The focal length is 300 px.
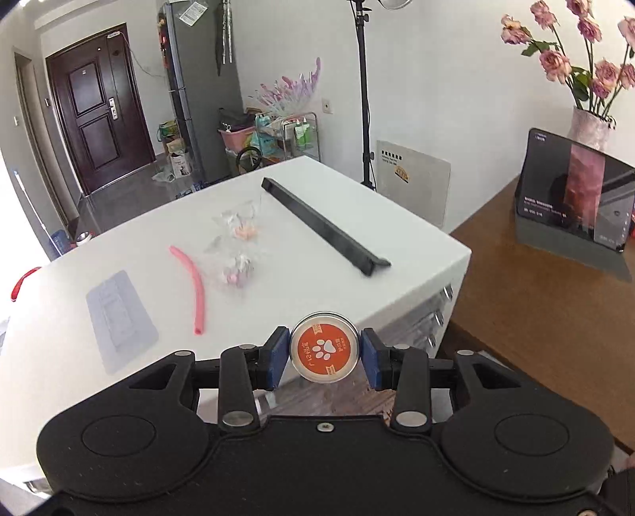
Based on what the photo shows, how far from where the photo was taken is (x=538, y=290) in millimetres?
369

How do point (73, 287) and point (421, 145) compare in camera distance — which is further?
point (421, 145)

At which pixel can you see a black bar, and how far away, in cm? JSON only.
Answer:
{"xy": [326, 226], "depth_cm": 28.5}

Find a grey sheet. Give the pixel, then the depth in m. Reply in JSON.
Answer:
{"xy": [119, 318], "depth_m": 0.219}

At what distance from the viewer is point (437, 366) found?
91mm

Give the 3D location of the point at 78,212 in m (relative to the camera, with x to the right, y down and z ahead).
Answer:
(-2.843, -0.550, 2.499)

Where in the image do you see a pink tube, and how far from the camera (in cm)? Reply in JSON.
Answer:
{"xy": [199, 289], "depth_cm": 24.0}

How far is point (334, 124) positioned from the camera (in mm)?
1540

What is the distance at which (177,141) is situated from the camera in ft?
8.748

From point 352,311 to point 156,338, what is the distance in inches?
6.17

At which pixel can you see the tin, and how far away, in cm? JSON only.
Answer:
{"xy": [324, 347], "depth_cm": 14.1}

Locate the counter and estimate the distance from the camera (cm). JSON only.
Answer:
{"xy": [357, 222], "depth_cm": 30.6}

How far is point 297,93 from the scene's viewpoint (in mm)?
1642

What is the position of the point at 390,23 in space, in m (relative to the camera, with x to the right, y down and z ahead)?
(0.271, -0.991, 0.923)

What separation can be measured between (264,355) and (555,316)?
0.419 m

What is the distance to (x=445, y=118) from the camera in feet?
3.310

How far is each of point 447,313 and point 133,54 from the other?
4.201 metres

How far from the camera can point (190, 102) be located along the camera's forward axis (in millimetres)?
2009

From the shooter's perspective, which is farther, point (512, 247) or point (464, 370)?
point (512, 247)

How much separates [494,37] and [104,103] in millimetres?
4010

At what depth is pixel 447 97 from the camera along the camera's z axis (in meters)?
0.947
